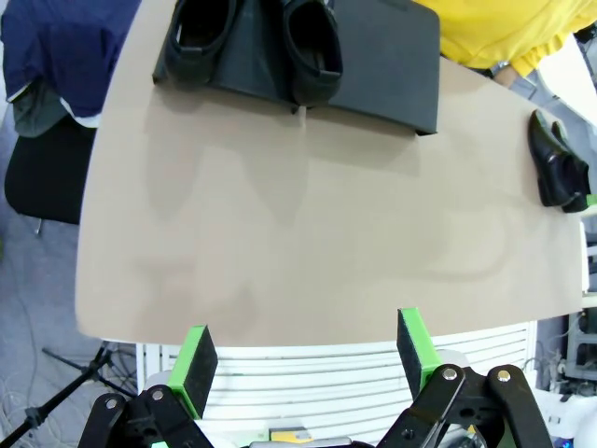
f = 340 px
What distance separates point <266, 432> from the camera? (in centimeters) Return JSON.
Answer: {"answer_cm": 56.5}
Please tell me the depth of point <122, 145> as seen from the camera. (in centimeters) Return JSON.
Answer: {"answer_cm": 43.0}
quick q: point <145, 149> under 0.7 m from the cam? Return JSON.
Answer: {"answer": true}
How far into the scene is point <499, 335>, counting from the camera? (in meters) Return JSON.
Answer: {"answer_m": 0.775}
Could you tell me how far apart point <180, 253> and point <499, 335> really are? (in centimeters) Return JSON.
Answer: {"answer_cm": 81.6}
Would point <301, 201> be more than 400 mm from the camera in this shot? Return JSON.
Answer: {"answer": true}
